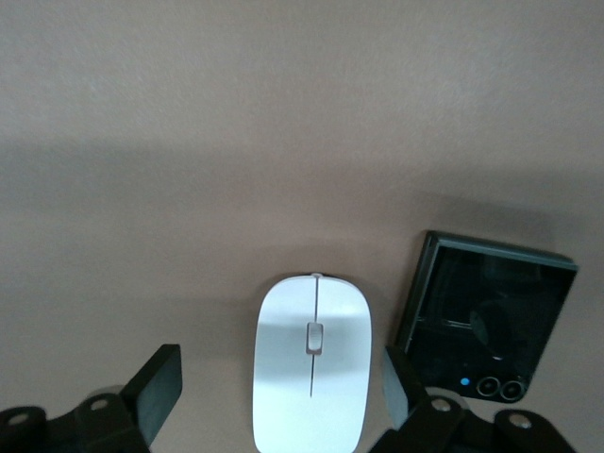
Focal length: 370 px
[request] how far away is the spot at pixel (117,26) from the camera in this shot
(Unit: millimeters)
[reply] 158 mm
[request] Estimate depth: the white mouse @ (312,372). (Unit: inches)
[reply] 6.9 in
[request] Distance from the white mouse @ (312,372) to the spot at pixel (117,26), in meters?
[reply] 0.179 m
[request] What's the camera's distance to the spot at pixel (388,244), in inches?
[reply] 7.2 in
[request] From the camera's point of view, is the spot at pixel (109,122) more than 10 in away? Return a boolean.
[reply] false
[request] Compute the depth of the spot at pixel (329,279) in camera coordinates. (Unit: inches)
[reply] 6.9 in
